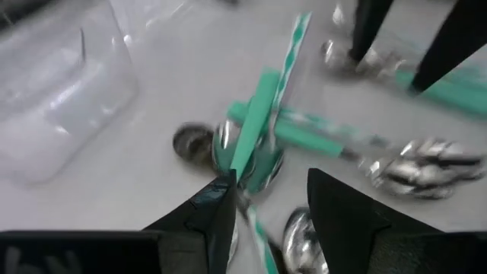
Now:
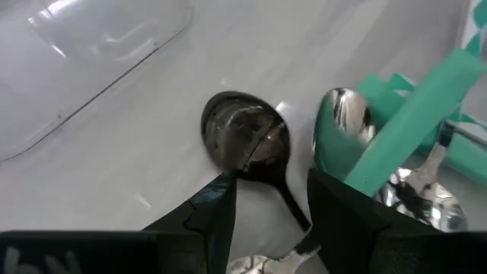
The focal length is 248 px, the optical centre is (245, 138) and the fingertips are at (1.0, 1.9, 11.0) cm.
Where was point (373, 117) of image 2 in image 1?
[238, 123]
